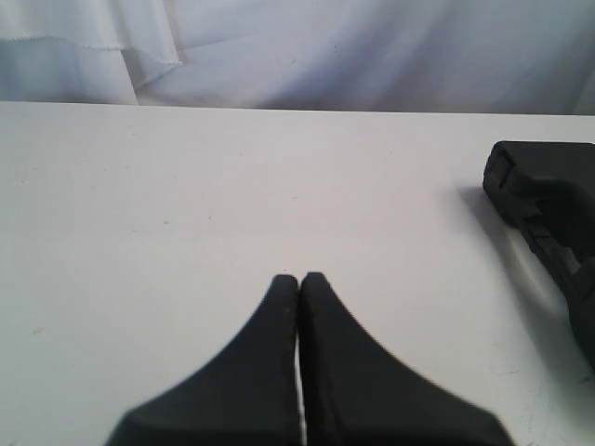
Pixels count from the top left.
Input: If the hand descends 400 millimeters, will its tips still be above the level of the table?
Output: nope
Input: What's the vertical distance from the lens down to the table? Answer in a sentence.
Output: The camera is 267 millimeters above the table.
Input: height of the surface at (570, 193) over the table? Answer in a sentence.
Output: Measured up from the table, the surface at (570, 193) is at 52 millimeters.
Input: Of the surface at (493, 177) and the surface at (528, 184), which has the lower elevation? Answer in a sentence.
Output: Of the surface at (493, 177) and the surface at (528, 184), the surface at (493, 177) is lower.
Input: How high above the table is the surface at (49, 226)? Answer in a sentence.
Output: Measured up from the table, the surface at (49, 226) is at 0 millimeters.
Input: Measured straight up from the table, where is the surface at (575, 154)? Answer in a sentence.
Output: Measured up from the table, the surface at (575, 154) is at 57 millimeters.
